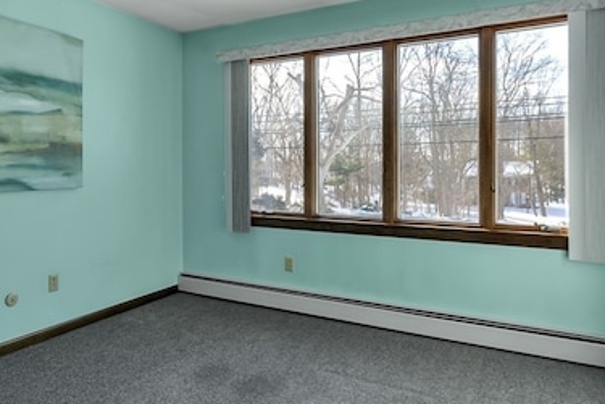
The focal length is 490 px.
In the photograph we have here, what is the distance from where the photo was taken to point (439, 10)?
3.55 meters

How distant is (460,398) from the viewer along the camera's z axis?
2.72 metres

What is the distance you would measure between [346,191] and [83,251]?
2.11m

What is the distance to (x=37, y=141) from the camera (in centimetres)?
302

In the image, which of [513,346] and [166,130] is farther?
[166,130]

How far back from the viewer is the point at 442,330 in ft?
11.8

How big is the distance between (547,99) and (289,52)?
1.87 m

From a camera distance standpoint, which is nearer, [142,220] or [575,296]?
[575,296]

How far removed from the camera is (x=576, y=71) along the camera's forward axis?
3169mm

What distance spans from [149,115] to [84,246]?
1.29 m

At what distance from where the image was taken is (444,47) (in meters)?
3.61

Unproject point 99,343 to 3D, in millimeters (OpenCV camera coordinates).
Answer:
(-1389, 963, 3189)

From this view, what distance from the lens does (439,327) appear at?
361 centimetres

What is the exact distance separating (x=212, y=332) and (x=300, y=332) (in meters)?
0.65

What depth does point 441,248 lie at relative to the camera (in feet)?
12.0

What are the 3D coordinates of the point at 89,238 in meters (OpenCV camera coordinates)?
(-1.63, 0.28, 3.54)

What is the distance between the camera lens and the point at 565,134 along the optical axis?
3.30m

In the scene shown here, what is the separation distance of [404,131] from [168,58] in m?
2.20

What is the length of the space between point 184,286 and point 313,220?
1.45m

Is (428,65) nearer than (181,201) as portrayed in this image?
Yes

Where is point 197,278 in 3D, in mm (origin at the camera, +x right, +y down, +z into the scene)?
(-996, 717, 4492)
